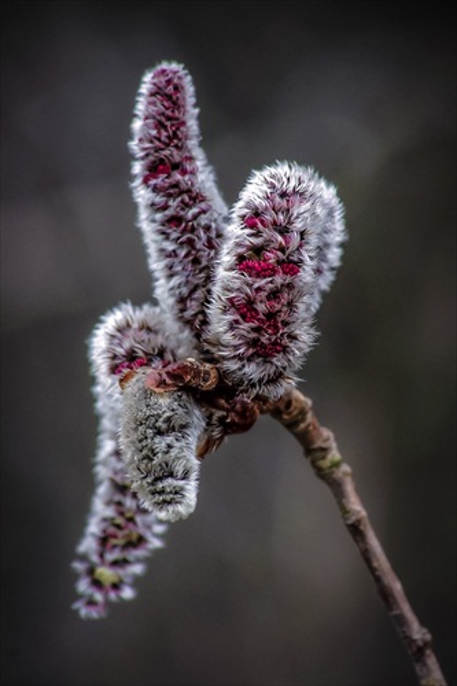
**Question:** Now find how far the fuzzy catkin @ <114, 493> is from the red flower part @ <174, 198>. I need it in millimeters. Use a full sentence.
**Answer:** The fuzzy catkin @ <114, 493> lies at a distance from the red flower part @ <174, 198> of about 46 mm.

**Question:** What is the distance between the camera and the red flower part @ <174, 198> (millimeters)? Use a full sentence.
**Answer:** The camera depth at the red flower part @ <174, 198> is 164 mm.

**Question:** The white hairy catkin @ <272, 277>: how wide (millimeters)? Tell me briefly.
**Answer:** The width of the white hairy catkin @ <272, 277> is 14 mm.

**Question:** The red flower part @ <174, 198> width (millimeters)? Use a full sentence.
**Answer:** The real width of the red flower part @ <174, 198> is roughly 11 mm.

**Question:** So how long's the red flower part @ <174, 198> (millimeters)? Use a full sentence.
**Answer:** Along its longest axis, the red flower part @ <174, 198> measures 40 mm.

